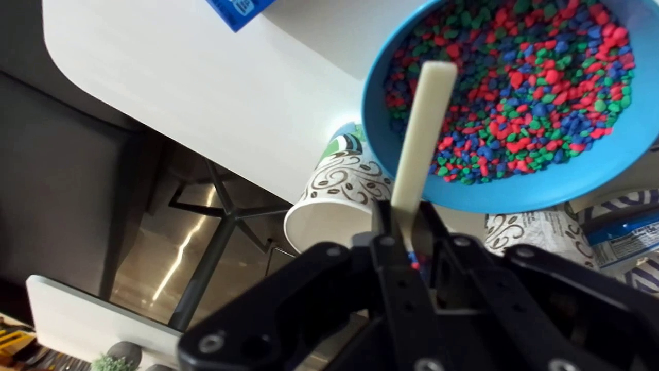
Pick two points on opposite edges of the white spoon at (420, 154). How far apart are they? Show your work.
Real span ≈ 1.2 cm
Edges: (401, 149), (432, 157)
Span in pixels = √((432 − 401)² + (157 − 149)²) = 32 px
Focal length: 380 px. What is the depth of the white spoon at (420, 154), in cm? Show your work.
Depth = focal length × real span / span in pixels = 380 × 1.2 / 32 = 14.2 cm
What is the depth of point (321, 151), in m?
0.38
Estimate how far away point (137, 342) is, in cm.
109.8
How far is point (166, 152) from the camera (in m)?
1.63
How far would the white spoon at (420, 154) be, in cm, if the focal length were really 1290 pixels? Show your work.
Depth = focal length × real span / span in pixels = 1290 × 1.2 / 32 = 48.4 cm
